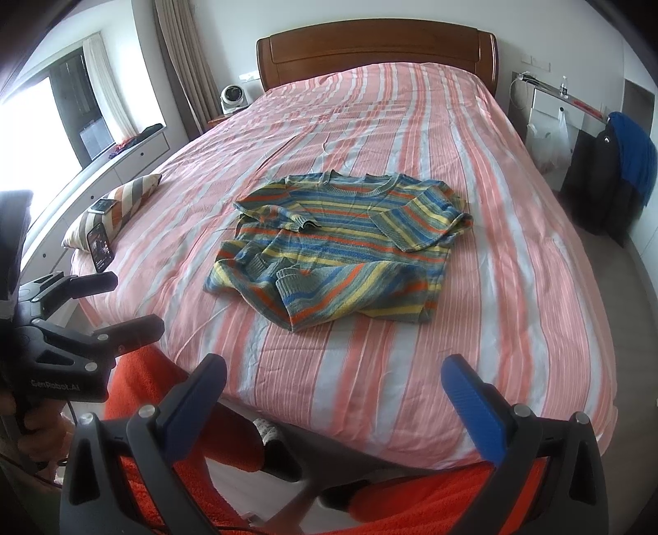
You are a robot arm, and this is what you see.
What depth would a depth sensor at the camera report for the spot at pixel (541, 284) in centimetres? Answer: 29.5
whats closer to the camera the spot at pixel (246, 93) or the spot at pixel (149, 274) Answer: spot at pixel (149, 274)
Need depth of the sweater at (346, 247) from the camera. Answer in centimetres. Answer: 38.5
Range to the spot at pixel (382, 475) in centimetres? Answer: 52.4
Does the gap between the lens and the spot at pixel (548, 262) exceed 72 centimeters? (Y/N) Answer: N
